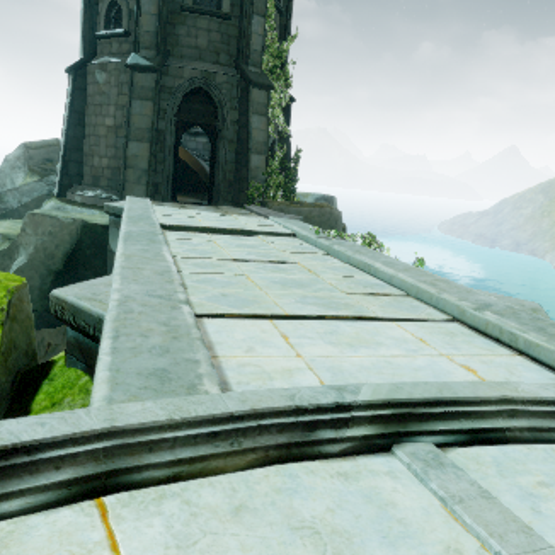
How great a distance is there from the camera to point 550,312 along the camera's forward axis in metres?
42.2

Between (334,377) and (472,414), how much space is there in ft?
3.73

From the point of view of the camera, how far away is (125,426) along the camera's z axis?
7.88 ft

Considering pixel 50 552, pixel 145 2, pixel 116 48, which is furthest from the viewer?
pixel 116 48

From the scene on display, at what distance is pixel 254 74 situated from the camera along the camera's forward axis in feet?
55.2

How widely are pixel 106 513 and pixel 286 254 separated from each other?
7.26 metres

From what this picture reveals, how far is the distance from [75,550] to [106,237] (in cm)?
1299

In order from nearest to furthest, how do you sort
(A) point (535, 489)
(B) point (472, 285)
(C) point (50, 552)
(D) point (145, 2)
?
(C) point (50, 552) → (A) point (535, 489) → (D) point (145, 2) → (B) point (472, 285)

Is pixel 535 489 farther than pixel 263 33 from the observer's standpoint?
No

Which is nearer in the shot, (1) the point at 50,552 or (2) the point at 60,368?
(1) the point at 50,552

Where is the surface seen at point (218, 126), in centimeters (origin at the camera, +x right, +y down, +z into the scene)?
(-182, -473, 1696)

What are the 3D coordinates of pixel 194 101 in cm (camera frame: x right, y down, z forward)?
(-253, -544, 1670)

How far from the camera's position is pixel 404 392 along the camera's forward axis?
9.97 feet

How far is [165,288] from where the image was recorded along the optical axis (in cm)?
514

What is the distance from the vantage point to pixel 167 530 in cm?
204

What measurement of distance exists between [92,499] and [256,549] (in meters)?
0.69

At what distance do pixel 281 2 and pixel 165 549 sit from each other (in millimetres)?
19809

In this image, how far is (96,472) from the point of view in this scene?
2.23 metres

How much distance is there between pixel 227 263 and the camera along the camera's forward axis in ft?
25.9

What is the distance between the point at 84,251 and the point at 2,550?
42.2 feet

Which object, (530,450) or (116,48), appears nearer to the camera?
(530,450)

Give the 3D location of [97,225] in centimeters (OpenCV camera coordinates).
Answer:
(-457, -135, 1400)

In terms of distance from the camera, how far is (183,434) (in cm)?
247
